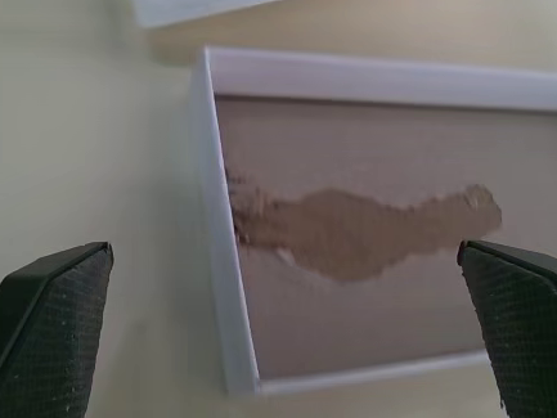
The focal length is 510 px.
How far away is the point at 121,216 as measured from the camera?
14.0cm

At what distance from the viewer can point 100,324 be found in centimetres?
9.2

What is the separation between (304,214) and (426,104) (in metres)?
0.076

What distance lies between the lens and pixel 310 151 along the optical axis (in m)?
0.171

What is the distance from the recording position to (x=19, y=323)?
0.205 feet

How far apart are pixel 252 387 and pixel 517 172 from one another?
14.4 centimetres

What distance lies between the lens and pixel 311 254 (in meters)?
0.154

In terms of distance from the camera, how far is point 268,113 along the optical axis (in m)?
0.171

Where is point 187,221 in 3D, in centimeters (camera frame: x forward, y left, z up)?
(14.5, 2.6, -0.4)

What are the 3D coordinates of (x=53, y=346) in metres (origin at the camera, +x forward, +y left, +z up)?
(0.069, 0.032, -0.019)

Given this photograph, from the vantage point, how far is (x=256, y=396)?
0.129 meters

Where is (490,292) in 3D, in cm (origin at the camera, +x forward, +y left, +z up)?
(9.2, -3.8, -1.5)

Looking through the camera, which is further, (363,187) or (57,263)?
(363,187)

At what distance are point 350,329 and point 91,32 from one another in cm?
12.8

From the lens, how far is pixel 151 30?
0.175 metres

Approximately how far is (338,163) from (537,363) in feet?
0.345

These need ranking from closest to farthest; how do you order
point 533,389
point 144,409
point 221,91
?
point 533,389 → point 144,409 → point 221,91

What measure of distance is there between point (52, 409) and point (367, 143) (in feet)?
0.460

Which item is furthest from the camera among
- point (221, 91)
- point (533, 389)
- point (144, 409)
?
point (221, 91)

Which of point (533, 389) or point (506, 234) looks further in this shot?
point (506, 234)

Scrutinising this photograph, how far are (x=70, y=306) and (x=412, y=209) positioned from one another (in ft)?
0.417

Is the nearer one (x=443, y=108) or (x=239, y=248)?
(x=239, y=248)

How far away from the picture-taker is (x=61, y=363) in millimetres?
72
